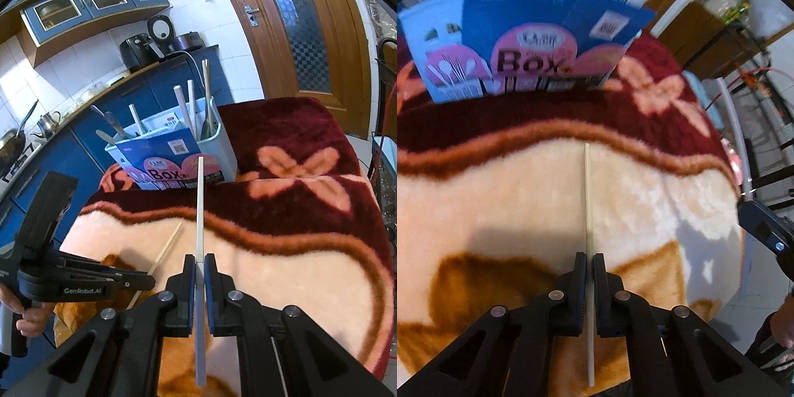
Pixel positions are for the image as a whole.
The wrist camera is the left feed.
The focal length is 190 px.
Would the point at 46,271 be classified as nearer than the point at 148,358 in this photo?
No

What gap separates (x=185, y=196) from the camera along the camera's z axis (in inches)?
11.26

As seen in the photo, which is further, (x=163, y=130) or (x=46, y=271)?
(x=163, y=130)

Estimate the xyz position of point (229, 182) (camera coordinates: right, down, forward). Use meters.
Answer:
(0.045, -0.024, 0.274)

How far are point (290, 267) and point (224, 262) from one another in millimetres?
71

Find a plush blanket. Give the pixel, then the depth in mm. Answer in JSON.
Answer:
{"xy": [289, 268], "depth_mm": 159}

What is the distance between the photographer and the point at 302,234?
17.7 cm

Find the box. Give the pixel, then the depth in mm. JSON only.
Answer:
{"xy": [173, 153], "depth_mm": 236}

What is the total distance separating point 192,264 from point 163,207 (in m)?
0.19

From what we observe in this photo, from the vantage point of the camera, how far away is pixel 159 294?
7.5cm

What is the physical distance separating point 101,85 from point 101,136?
3.153 feet

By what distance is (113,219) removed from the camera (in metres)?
0.32

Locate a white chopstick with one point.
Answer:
(199,214)

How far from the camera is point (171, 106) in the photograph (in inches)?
39.23

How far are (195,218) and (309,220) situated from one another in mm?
145

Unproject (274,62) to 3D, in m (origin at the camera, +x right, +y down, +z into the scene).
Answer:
(0.536, -0.986, 0.989)

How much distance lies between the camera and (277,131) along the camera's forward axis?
12.65 inches

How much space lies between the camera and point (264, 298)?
150mm

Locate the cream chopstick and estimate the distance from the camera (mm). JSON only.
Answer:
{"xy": [166, 247], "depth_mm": 234}

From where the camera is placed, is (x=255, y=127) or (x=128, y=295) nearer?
(x=128, y=295)

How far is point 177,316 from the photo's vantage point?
0.215ft
